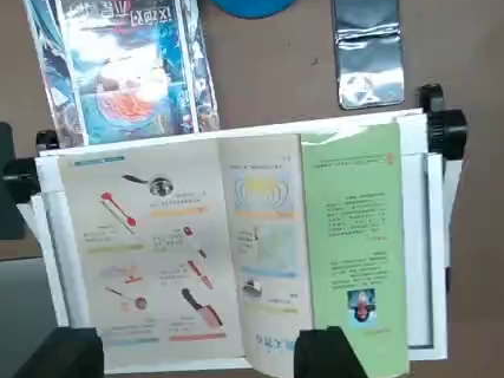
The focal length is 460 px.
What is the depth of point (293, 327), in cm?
43.4
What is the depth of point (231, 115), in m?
0.568
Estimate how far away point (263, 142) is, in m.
0.414
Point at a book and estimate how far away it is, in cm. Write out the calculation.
Position in the image: (223, 246)
Endpoints: (83, 274), (402, 249)
Apparent span = sqrt((402 - 83)**2 + (274 - 249)**2) = 320 px
True span ~ 32.7 cm
Distance from the camera = focal length * true span / apparent span = 460 * 32.7 / 320 = 47.0 cm
